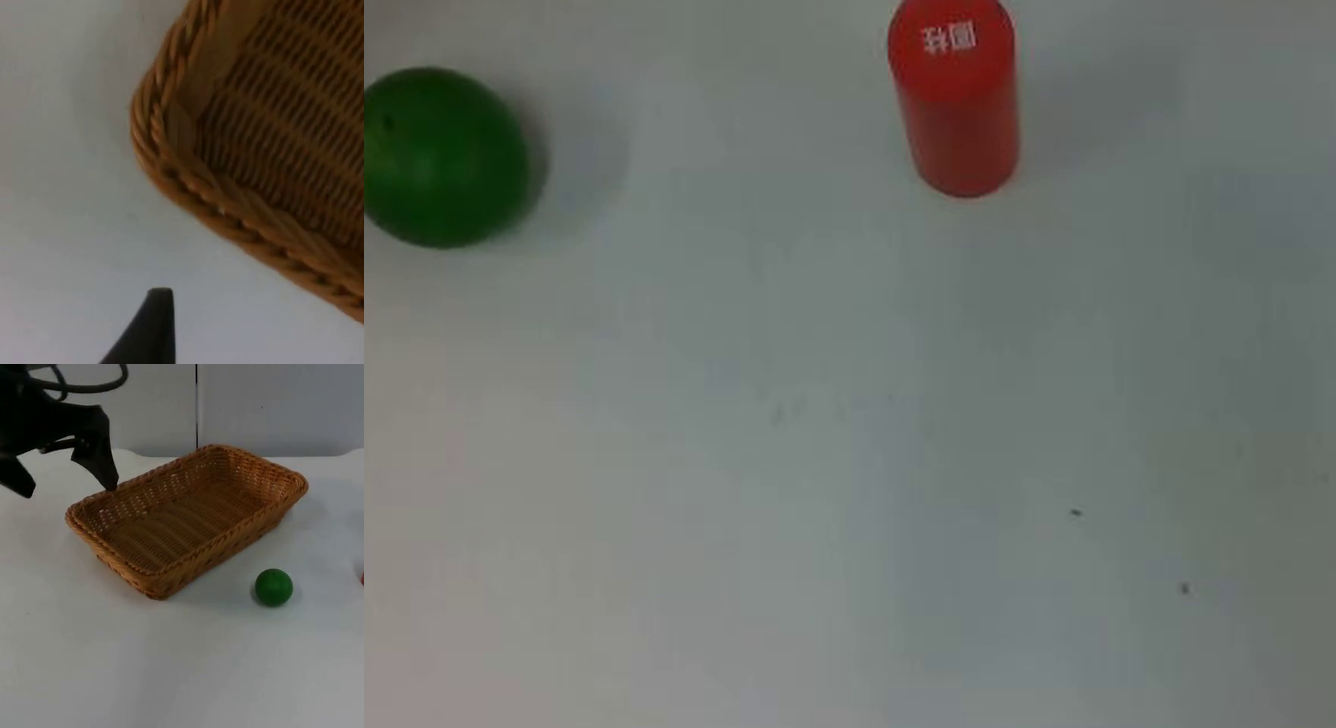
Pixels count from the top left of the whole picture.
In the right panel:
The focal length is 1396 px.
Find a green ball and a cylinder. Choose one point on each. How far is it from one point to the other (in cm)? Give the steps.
Green ball: pixel (431, 159), depth: about 33.9 cm
Cylinder: pixel (958, 91), depth: about 31.9 cm
Offset across the image: about 12.8 cm
Depth offset = 33.9 - 31.9 = 2.0 cm
Straight-line distance = sqrt(offset across the image^2 + depth offset^2) = sqrt(12.8^2 + 2.0^2) = 13.0 cm
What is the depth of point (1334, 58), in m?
0.383
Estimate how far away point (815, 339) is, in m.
0.368
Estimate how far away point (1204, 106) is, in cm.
38.0
